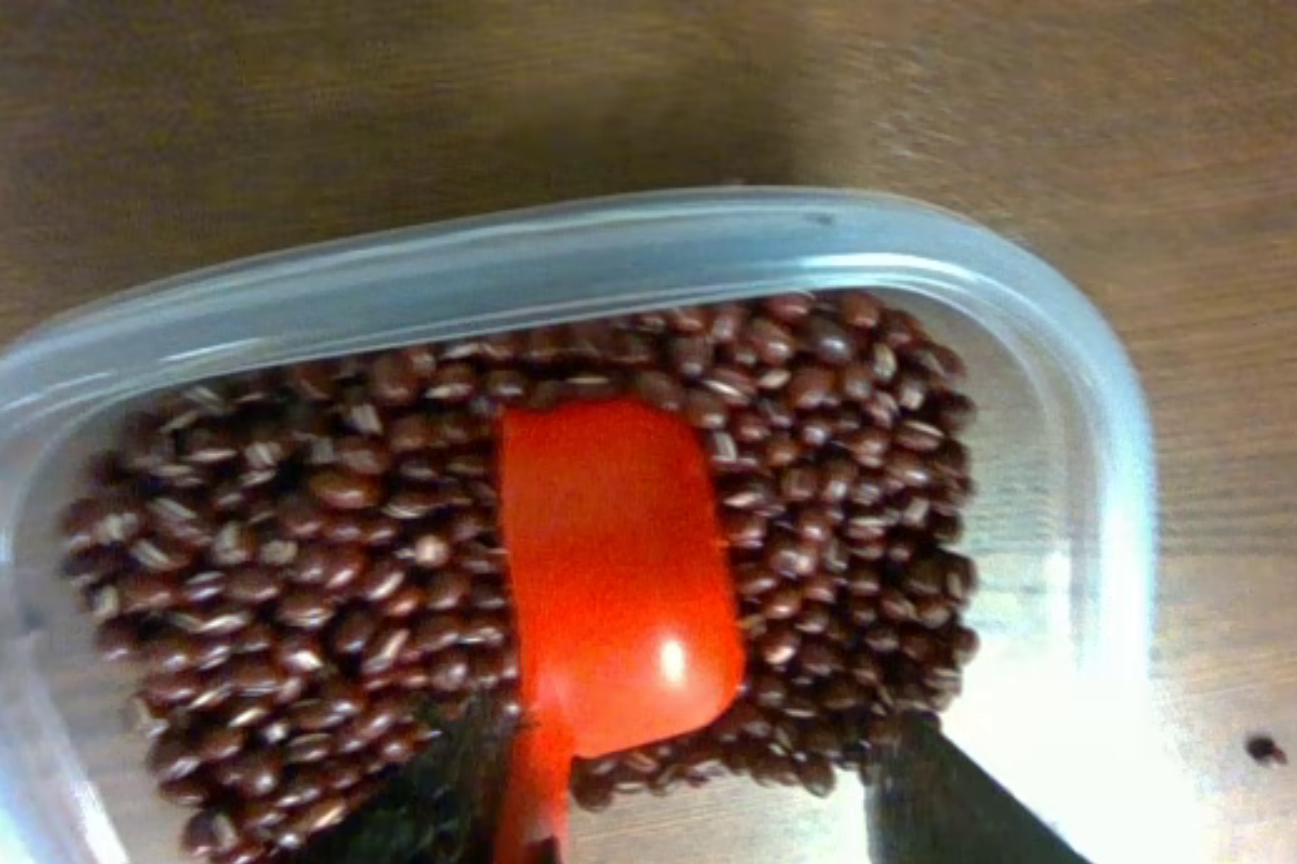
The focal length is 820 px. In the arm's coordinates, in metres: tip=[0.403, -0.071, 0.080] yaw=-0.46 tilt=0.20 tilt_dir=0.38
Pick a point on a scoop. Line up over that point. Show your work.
Scoop: at (607, 499)
Going straight down, the gripper lands at: (684, 659)
Gap right in the picture ~ -0.011 m
Gap up in the picture ~ 0.022 m
Picture right, in the arm's axes = (cos(yaw), sin(yaw)) = (cos(-0.46), sin(-0.46)) = (0.896, -0.444)
Picture up, in the arm's axes = (-sin(yaw), cos(yaw)) = (0.444, 0.896)
Move = gap right * picture right + gap up * picture up = -0.011 * (0.896, -0.444) + 0.022 * (0.444, 0.896) = (0.000, 0.025) m
New position = tip + move = (0.403, -0.071) + (0.000, 0.025) = (0.403, -0.046) m
Length of the move = sqrt(0.000**2 + 0.025**2) = 0.025 m
Lined up before the move (within 0.02 m)? 0.025 >= 0.02, so no
